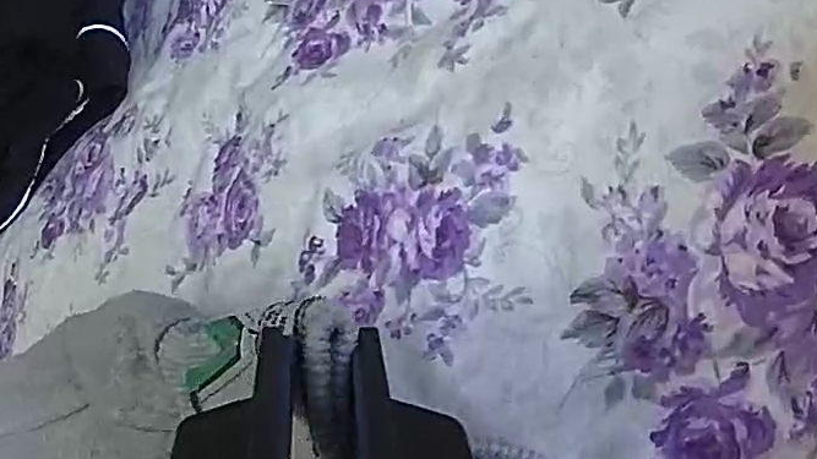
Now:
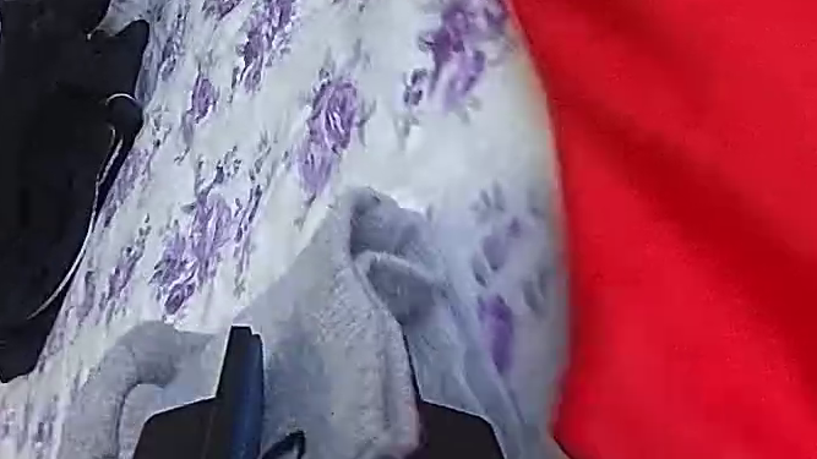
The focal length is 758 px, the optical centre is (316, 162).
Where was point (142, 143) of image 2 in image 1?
[119, 153]
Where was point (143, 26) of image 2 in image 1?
out of view
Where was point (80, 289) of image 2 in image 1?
out of view
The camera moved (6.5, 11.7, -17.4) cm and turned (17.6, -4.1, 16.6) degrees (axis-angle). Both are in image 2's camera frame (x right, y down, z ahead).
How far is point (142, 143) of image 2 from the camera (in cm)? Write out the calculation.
Match in image 1: (119, 153)
Lens distortion: small
With the camera's turn undone = (119, 153) rotated by (-17.6, 4.1, -16.6) degrees = (207, 440)
Shift in y = 440 - 143 = 297 px
Pixels from centre = 440 - 162 = 278 px
Depth = (focal length × move down - pixels from centre × move ahead) / shift = (758 × 11.7 - 278 × (-17.4)) / 297 = (8868.6 - (-4837.2)) / 297 = 13705.8 / 297 = 46.1 cm
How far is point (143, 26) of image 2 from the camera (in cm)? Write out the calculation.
Match in image 1: out of view, so can't triangulate
Depth by eye ≈ 61.2 cm
